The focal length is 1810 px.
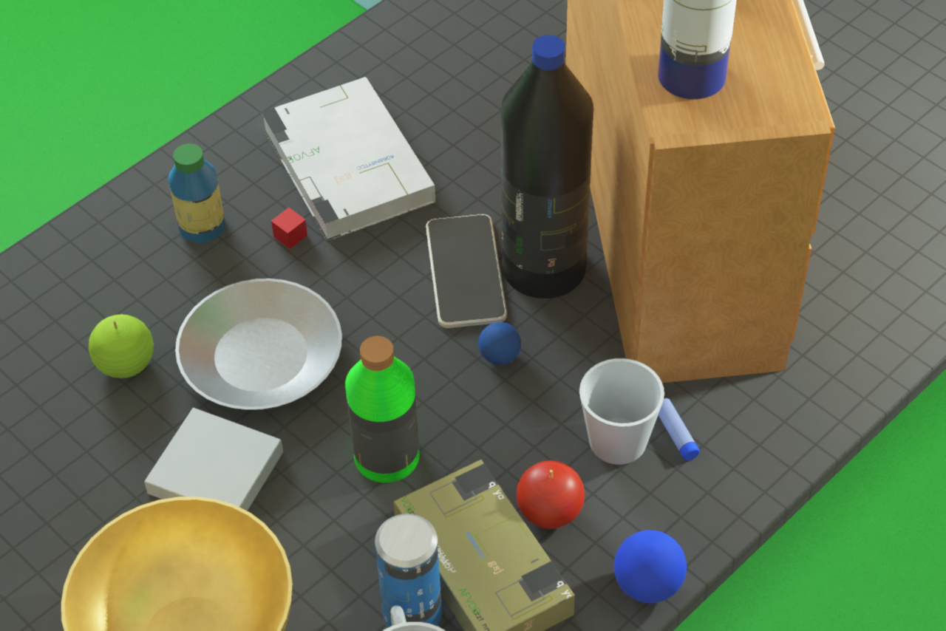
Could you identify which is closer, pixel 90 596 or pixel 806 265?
pixel 90 596

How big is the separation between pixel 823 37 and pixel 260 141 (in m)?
0.67

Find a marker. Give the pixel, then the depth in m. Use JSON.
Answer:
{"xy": [678, 431], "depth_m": 1.748}

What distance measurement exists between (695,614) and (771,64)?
121.0 cm

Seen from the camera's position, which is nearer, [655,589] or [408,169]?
[655,589]

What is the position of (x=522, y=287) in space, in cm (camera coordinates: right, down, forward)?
(5.1, -2.9, 187.2)

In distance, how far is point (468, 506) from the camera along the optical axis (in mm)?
1675

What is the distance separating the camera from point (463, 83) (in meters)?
2.08

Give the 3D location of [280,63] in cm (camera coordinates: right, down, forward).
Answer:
(-35.7, -46.8, 336.2)

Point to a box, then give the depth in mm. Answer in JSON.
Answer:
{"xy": [214, 461], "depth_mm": 1729}

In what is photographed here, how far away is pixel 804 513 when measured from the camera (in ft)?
8.95

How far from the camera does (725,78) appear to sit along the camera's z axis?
62.46 inches

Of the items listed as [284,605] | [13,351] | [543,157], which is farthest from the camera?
[13,351]

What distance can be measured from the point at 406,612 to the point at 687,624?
1105 mm

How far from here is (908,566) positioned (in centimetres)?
266.7

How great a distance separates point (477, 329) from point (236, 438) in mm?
276

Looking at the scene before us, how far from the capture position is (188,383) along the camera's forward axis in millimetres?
1786

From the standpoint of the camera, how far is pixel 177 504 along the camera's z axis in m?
1.64

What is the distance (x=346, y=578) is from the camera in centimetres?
167.1
